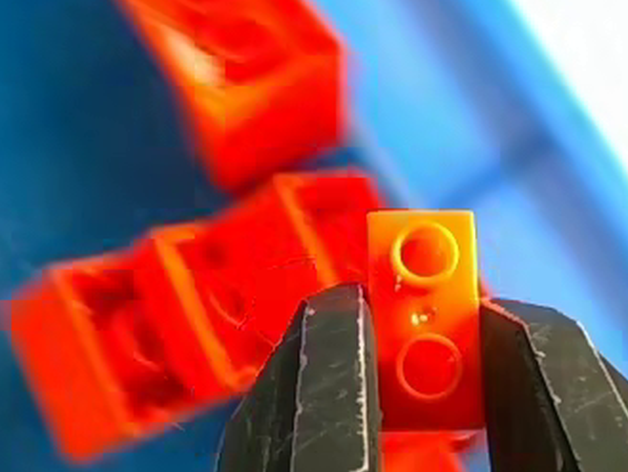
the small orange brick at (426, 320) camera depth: 106 mm
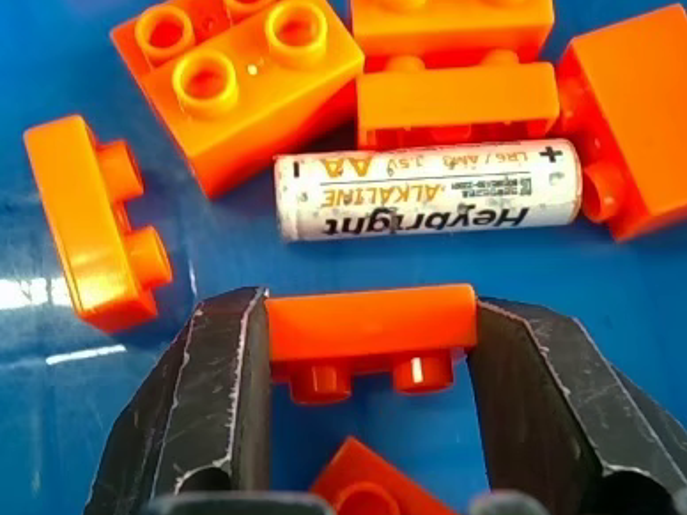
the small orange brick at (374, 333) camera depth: 100 mm
